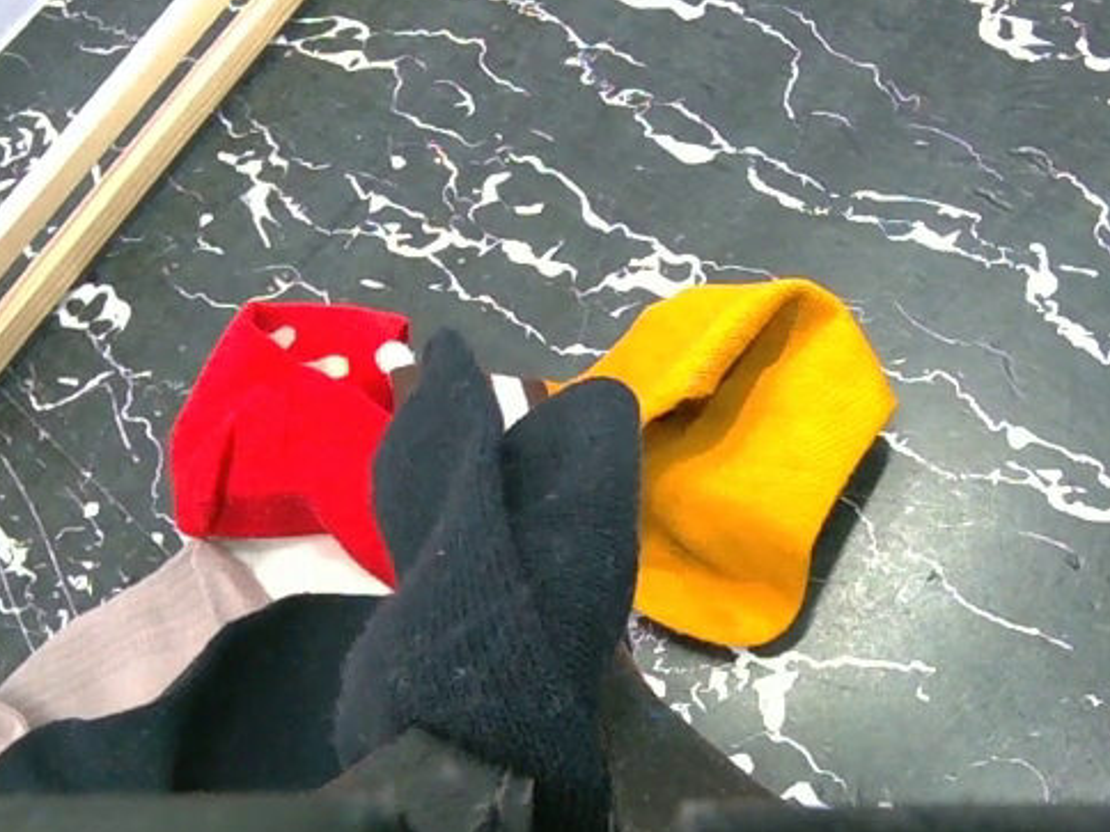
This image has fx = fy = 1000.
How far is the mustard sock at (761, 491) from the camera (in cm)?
32.3
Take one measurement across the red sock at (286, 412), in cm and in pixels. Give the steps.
Real span ≈ 8.3 cm
Edge pixels: (280, 535), (293, 302)
Span in pixels = √((293 − 280)² + (535 − 302)²) = 233 px
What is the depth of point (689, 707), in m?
0.310
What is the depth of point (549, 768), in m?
0.084
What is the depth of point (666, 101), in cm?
39.3
